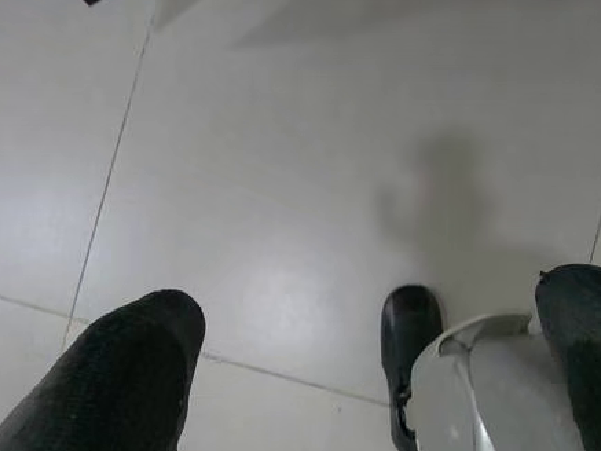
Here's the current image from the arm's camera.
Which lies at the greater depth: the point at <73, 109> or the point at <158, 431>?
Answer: The point at <73, 109> lies farther out.
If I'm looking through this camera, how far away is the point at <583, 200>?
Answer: It's roughly 24.1 in from the lens.
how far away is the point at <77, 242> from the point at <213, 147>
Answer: 7.5 in or so.
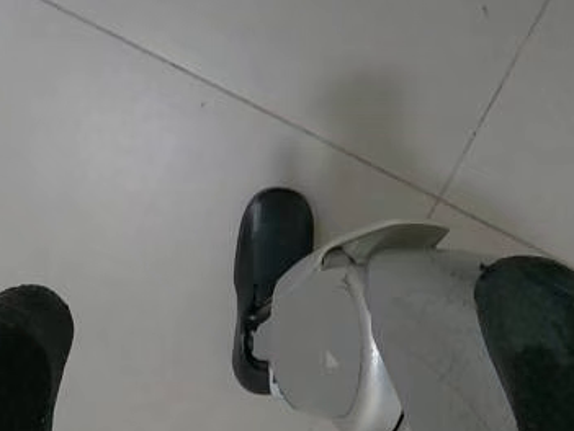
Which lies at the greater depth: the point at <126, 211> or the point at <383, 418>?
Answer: The point at <126, 211> lies farther out.
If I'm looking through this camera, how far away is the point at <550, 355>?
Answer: It's roughly 3.2 in from the lens.
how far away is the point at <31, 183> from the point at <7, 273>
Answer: 3.5 in or so.
